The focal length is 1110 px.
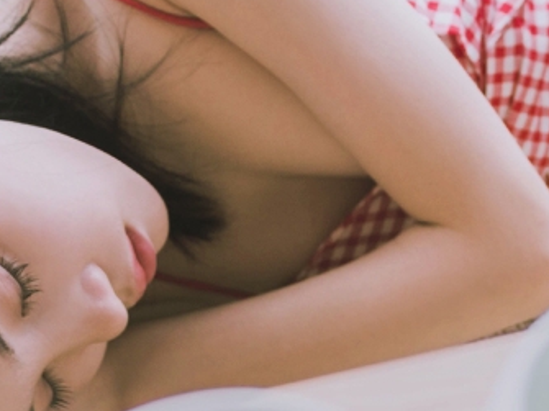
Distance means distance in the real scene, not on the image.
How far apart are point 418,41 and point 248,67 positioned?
0.13 m

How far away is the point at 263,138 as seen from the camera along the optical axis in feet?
2.58

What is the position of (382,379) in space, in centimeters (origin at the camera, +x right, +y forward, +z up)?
(4, 40, -6)

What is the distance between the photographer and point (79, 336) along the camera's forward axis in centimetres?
62

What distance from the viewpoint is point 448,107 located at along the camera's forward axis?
69 centimetres

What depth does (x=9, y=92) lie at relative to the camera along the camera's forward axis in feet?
2.51

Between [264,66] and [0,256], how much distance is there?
0.23 meters

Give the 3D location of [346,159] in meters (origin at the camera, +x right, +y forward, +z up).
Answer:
(0.05, 0.79, 0.03)

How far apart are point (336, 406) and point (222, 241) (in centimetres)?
47

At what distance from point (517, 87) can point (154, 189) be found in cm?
29

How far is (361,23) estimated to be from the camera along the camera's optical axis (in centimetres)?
70

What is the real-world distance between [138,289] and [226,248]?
180 millimetres

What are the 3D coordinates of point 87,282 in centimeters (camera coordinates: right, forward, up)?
(-10, 63, -4)

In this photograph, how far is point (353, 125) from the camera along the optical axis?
0.71m

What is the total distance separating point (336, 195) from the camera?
87 centimetres

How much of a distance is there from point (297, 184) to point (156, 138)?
0.38 feet

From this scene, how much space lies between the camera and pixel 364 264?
0.75 metres

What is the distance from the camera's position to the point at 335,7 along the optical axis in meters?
0.70
